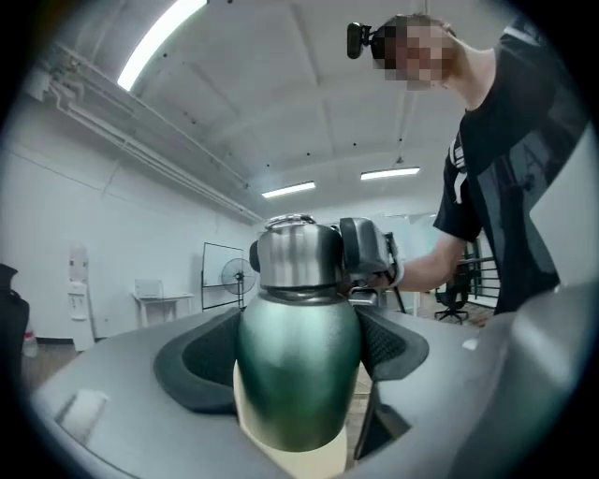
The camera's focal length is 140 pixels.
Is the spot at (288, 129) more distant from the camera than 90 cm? Yes
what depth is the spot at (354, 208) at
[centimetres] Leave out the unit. 374.3
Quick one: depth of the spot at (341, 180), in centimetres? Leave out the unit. 380.5
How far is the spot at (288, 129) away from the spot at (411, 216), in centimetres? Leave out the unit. 372.8
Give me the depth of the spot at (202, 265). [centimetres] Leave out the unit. 245.4
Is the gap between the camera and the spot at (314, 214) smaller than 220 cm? No
